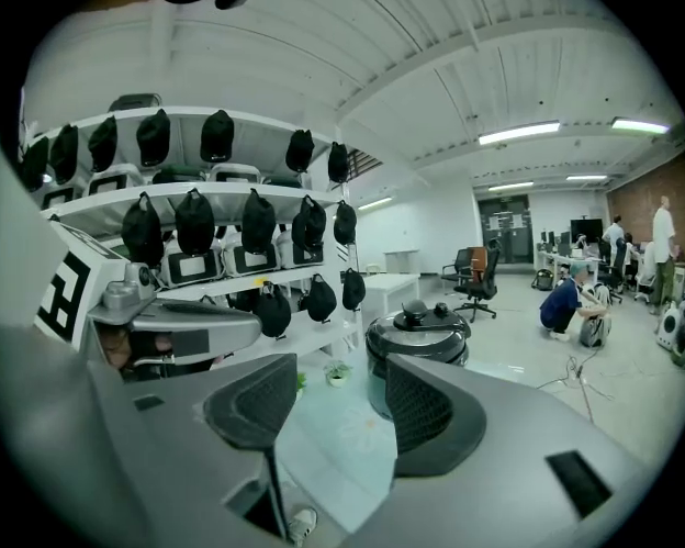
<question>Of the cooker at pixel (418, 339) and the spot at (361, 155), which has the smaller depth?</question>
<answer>Looks like the cooker at pixel (418, 339).</answer>
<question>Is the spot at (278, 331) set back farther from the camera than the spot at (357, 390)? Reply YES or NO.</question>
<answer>YES</answer>
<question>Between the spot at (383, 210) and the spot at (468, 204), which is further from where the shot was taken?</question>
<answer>That's the spot at (383, 210).</answer>
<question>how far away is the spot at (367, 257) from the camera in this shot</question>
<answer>Looks like 5.39 m.</answer>
